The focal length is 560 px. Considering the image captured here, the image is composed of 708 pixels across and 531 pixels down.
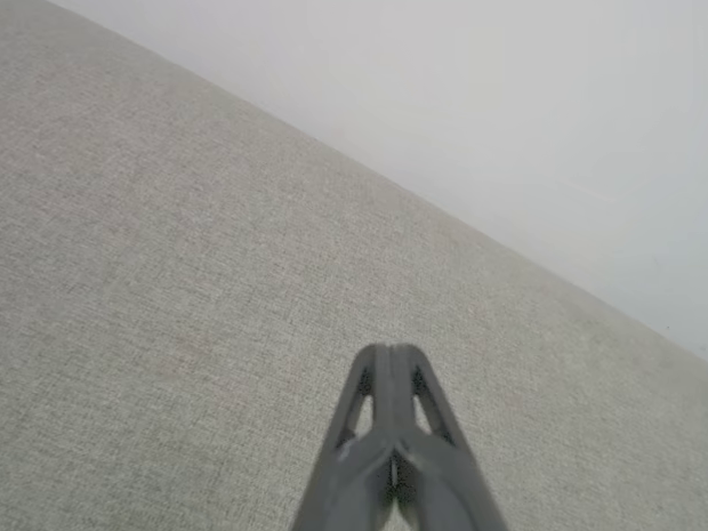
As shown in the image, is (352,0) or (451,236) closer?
(451,236)

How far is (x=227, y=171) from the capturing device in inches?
13.61

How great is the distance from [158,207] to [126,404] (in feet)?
0.389

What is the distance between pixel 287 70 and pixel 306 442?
0.467 m

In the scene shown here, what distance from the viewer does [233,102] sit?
45.4cm

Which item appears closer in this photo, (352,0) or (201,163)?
(201,163)

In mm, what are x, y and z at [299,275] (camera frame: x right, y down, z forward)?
(-28, 5, 297)

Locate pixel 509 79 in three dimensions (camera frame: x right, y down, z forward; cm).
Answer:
(16.3, -19.5, 58.5)

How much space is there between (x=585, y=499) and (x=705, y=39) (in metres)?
0.503

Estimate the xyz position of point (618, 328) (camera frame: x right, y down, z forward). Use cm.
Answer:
(21.6, 5.1, 44.9)

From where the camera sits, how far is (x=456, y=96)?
59.9cm

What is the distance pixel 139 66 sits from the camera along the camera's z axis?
1.389ft

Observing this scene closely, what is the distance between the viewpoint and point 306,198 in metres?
0.365

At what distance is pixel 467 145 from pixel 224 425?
0.490 m

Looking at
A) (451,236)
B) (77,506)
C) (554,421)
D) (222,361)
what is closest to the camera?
(77,506)

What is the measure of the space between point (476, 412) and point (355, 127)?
16.51 inches

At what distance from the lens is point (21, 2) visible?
1.416ft

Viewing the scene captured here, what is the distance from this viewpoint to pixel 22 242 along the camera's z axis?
9.33 inches

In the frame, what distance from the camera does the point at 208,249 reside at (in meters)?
0.281

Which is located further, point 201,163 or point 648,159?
point 648,159

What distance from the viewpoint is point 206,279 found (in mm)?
265

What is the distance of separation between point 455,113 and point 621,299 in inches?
13.35

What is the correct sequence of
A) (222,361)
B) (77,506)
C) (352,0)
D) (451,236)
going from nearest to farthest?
(77,506), (222,361), (451,236), (352,0)
